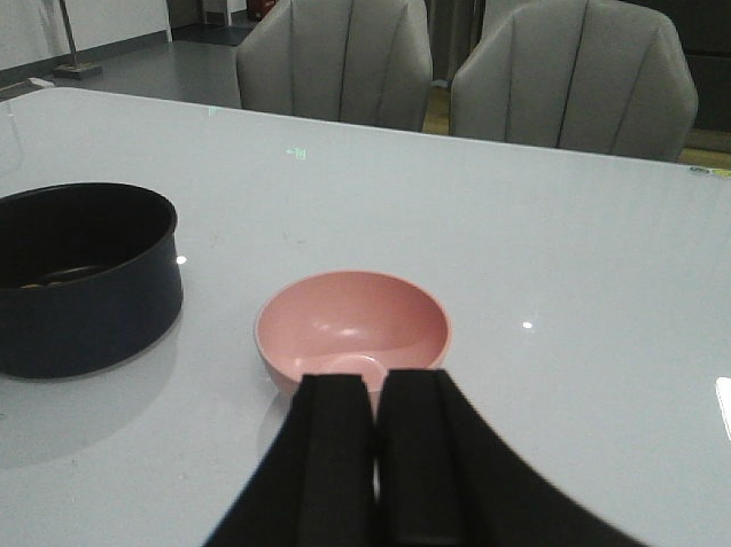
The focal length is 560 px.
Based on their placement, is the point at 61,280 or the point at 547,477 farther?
the point at 61,280

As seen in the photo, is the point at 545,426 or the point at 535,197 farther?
the point at 535,197

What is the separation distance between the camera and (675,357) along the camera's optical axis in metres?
0.456

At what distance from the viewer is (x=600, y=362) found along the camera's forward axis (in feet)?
1.471

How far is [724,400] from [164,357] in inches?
16.46

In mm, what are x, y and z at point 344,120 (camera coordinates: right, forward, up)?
(-50, 1357, 369)

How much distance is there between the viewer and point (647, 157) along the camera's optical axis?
3.532 ft

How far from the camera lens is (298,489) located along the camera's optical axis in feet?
0.255

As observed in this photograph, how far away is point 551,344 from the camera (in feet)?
1.523

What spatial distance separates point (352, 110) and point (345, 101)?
0.029 metres

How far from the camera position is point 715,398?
1.375 feet

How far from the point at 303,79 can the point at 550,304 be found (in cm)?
99.3

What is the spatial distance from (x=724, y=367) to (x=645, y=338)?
58 mm

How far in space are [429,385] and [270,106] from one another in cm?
130.3

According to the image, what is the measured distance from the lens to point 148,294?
428 mm

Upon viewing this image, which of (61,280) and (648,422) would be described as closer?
(648,422)

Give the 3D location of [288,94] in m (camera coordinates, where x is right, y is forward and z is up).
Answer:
(-0.182, 1.329, 0.424)

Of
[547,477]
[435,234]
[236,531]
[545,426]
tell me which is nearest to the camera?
[236,531]

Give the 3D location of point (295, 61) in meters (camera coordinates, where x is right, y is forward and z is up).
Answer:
(-0.163, 1.306, 0.494)

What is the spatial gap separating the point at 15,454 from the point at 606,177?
718 mm

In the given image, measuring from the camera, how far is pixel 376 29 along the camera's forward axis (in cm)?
125.0

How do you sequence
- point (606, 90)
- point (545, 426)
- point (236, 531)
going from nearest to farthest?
point (236, 531) < point (545, 426) < point (606, 90)

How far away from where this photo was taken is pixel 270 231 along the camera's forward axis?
617 millimetres
